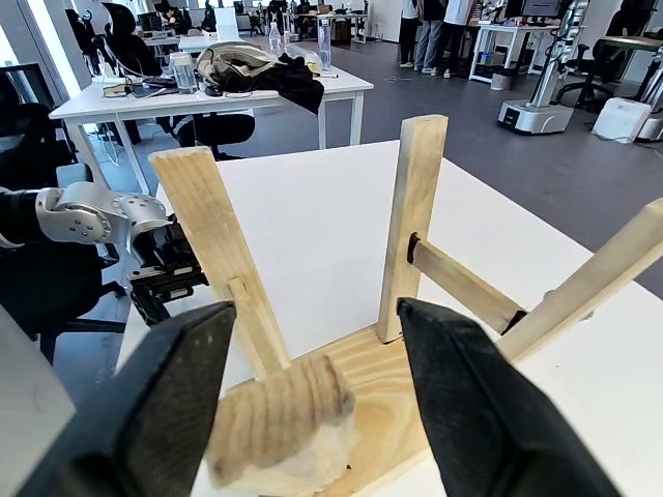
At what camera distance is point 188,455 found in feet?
0.23

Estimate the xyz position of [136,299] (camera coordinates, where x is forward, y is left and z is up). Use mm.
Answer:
(317, 190, -23)

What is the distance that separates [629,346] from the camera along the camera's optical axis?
324 mm

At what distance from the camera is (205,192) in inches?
6.63

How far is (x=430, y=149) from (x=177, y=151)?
0.15 metres

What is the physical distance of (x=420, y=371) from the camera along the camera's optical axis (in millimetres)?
85

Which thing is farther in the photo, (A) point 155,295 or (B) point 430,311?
(A) point 155,295

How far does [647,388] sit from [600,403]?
52 millimetres

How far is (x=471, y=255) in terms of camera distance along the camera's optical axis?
448mm

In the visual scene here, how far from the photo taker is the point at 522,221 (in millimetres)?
499

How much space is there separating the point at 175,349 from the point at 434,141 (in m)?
0.20

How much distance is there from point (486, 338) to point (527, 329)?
135mm

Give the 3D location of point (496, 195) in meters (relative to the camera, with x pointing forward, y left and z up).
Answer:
(0.558, -0.304, 0.145)

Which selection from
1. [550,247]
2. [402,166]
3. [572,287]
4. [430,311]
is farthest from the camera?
[550,247]

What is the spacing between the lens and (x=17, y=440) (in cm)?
20.0

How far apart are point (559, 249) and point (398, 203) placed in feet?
1.15

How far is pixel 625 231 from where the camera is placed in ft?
0.43

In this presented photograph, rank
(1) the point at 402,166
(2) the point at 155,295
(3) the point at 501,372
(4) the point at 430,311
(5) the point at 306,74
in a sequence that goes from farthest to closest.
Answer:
(5) the point at 306,74
(2) the point at 155,295
(1) the point at 402,166
(4) the point at 430,311
(3) the point at 501,372

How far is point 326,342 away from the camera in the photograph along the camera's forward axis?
34.6cm

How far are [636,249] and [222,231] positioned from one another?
19.5 centimetres

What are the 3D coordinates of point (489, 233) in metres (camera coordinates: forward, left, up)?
(0.484, -0.252, 0.067)

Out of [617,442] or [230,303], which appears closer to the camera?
[230,303]

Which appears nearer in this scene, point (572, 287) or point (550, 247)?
point (572, 287)
